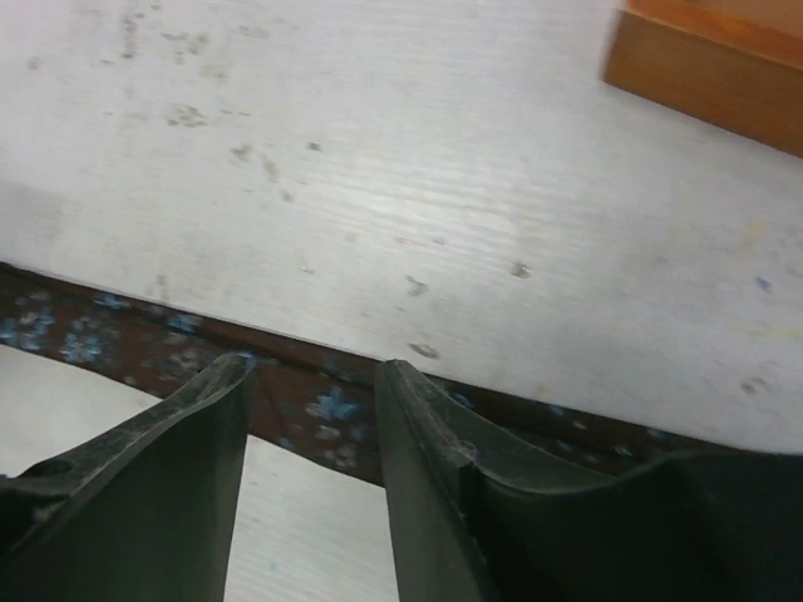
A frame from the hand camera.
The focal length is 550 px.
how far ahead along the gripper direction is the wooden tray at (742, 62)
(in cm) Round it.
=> 5
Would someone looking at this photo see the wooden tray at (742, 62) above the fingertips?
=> yes
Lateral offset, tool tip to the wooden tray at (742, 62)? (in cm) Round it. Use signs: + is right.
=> 11
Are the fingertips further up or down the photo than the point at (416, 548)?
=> up
